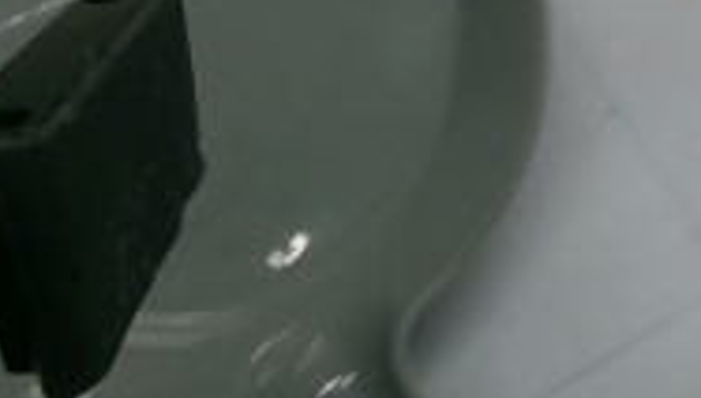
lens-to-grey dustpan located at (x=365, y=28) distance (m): 0.212
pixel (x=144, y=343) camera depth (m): 0.197
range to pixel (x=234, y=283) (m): 0.198
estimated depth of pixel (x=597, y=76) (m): 0.202
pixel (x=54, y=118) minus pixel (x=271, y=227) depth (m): -0.125
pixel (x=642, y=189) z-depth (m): 0.193
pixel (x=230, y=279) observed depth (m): 0.198
